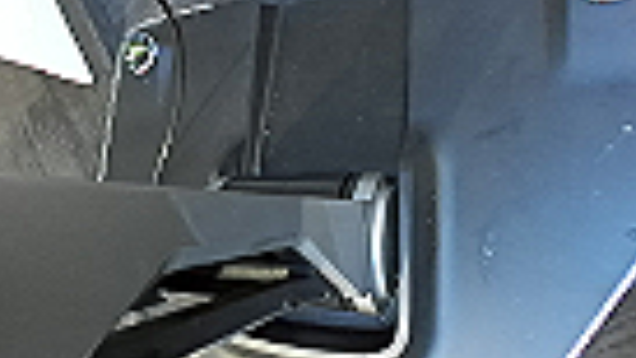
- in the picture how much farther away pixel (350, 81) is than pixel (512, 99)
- About 4.0 inches
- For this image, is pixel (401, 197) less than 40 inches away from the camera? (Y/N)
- Y
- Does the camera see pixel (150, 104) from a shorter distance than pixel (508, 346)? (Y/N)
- N
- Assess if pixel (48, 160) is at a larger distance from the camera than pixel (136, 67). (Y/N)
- Y
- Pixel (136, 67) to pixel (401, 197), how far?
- About 16.7 inches
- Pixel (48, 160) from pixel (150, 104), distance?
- About 25.7 inches
